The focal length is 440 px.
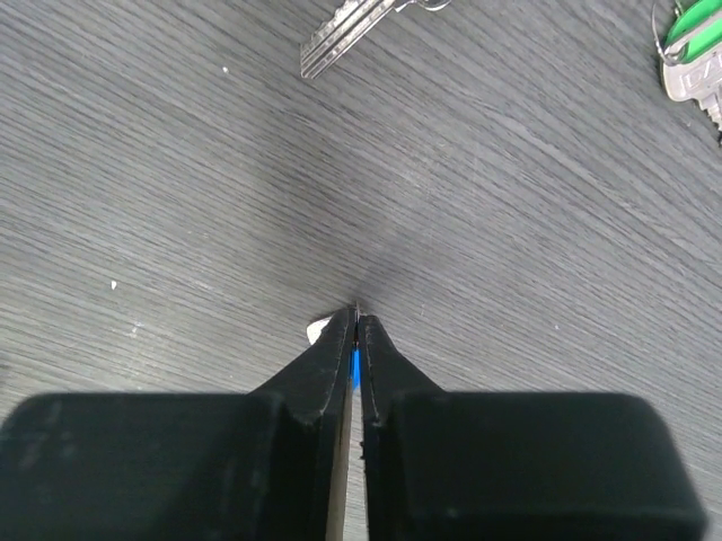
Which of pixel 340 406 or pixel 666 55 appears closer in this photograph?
pixel 340 406

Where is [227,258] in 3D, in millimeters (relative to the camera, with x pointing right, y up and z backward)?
(-43, 4, -142)

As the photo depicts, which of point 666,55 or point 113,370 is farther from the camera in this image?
point 113,370

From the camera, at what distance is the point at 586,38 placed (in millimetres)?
119

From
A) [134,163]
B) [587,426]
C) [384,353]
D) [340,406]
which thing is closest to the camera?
[587,426]

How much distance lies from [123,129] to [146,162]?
0.010 m

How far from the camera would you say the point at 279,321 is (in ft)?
0.513

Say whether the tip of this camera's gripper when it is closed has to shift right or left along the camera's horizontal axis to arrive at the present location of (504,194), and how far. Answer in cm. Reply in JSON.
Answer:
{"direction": "right", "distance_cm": 4.8}

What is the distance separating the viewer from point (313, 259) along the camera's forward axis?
14.5 cm

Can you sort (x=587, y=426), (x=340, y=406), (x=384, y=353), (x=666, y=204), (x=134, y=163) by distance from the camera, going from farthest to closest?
(x=666, y=204), (x=134, y=163), (x=384, y=353), (x=340, y=406), (x=587, y=426)

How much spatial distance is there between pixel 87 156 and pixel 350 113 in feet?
0.242

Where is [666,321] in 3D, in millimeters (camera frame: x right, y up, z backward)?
(122, -21, -176)

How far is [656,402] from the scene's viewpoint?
0.658ft

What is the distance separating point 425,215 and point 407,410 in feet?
0.369

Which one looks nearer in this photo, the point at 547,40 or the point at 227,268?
the point at 547,40

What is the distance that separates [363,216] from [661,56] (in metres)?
0.094

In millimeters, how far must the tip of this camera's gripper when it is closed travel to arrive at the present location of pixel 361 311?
9

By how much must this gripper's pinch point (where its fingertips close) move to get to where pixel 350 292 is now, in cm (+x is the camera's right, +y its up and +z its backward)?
(-0.2, 1.0, -0.4)

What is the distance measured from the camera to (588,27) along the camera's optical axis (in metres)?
0.117

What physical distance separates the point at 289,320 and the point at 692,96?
142mm

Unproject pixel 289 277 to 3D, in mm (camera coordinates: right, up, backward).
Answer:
(-24, -3, -148)

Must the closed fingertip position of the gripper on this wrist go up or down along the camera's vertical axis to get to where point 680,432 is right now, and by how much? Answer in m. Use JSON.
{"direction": "down", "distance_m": 0.062}

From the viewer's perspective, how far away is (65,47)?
10.8 centimetres

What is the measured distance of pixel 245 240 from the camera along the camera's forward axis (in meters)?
0.139

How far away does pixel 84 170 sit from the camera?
123mm

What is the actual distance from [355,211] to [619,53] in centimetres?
8.6

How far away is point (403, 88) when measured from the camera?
121 mm
